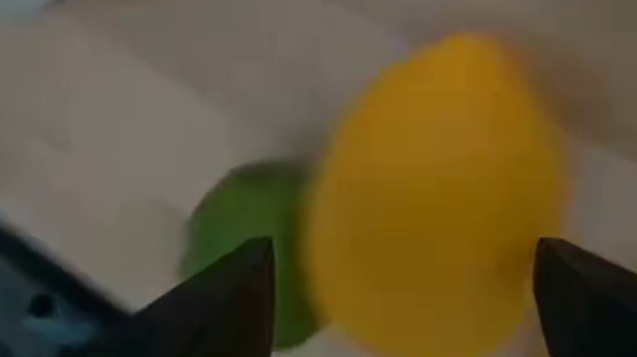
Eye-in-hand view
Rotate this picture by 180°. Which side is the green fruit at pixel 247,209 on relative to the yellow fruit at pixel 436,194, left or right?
right
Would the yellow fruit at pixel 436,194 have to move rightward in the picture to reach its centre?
no
